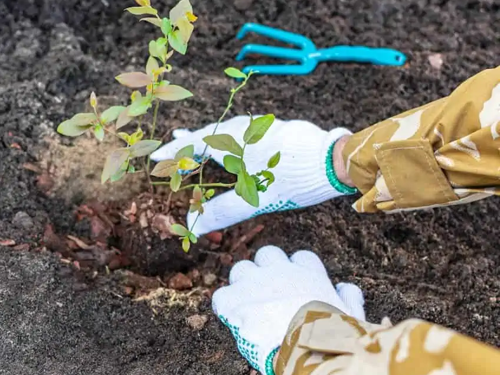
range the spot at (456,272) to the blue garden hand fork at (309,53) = 34cm
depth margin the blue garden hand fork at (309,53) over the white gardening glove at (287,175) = 22cm
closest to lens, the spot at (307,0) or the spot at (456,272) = the spot at (456,272)
